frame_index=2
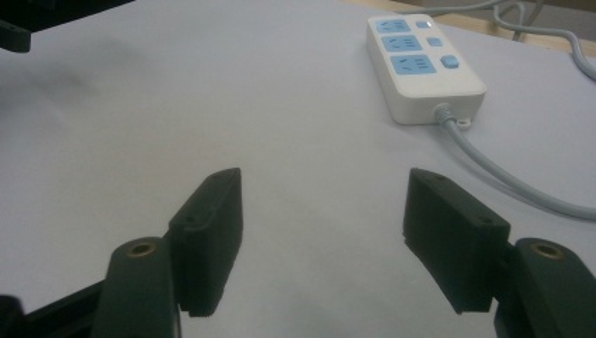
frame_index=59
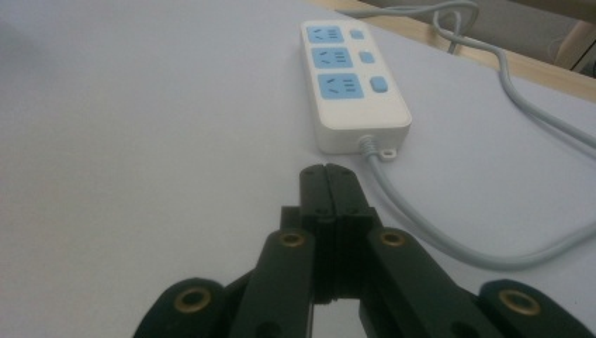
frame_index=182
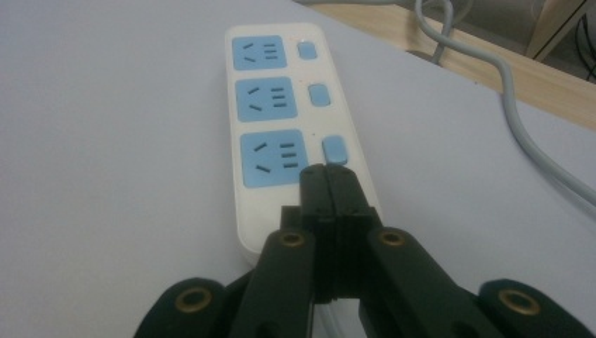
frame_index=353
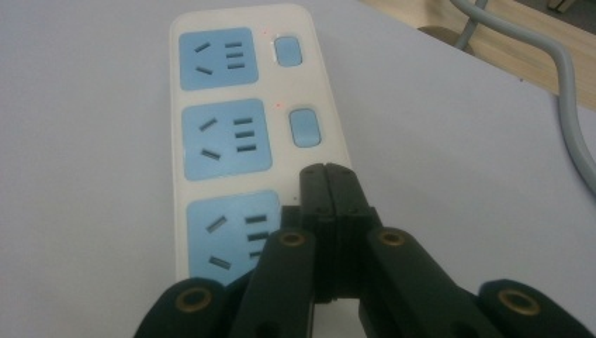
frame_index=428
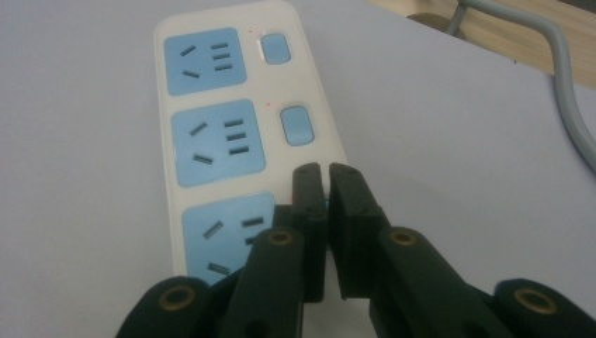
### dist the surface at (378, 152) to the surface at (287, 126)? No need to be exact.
55 mm

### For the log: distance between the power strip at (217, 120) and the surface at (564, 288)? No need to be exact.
167 mm

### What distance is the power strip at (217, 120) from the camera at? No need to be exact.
126 mm

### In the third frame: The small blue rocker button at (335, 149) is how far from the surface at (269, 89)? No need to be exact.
58 mm

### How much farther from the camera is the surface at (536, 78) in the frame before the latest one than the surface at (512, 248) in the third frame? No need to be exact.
35 mm

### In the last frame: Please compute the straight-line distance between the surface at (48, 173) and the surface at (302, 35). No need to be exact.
140 mm

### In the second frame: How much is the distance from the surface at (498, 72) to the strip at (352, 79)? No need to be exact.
185 mm

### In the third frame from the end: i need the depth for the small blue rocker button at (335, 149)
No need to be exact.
166 mm

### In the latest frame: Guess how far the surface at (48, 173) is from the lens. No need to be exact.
147 mm

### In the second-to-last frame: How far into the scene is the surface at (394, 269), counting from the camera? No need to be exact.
61 mm

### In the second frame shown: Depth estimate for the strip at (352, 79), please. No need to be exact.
258 mm

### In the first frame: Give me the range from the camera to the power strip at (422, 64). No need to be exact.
270 mm

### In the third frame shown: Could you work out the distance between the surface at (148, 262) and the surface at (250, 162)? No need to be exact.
75 mm

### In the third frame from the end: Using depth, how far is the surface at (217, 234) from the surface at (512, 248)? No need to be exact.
170 mm

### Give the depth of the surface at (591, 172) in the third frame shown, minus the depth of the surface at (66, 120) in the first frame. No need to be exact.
-88 mm

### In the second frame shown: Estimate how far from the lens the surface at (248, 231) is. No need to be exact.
201 mm

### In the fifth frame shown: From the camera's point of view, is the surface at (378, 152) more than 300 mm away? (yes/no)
no

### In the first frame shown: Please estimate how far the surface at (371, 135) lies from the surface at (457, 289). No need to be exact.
190 mm

